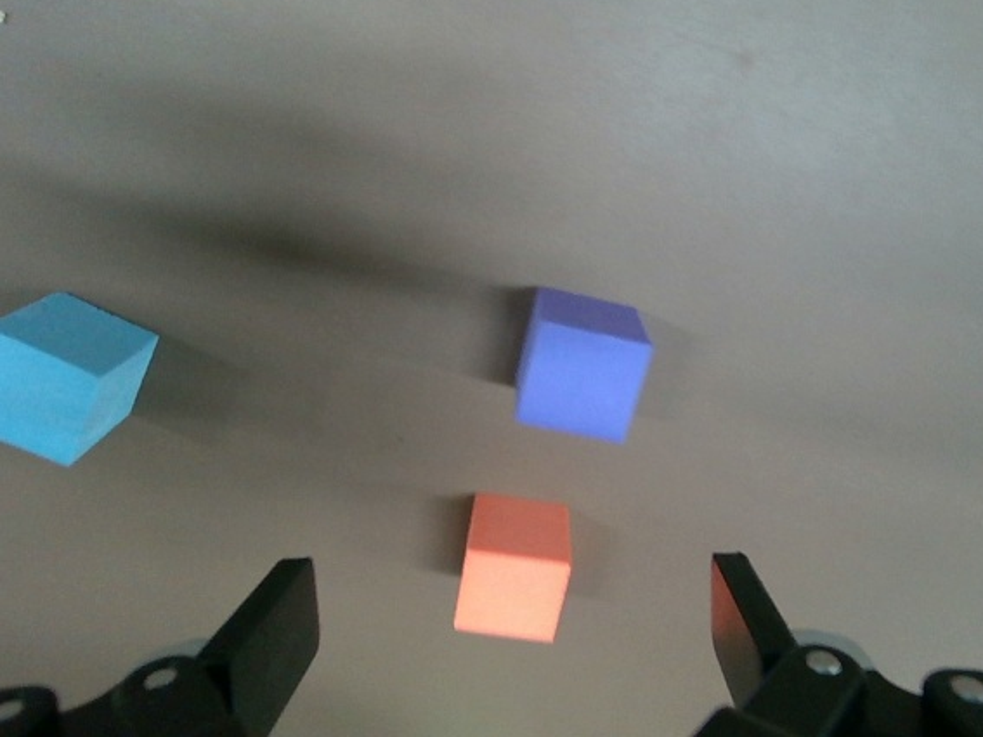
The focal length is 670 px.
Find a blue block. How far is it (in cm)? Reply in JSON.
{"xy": [75, 363], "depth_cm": 35.2}
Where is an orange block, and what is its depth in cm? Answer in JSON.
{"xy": [517, 541], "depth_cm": 41.2}
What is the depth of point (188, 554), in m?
0.47
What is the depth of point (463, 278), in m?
0.40
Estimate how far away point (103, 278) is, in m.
0.39
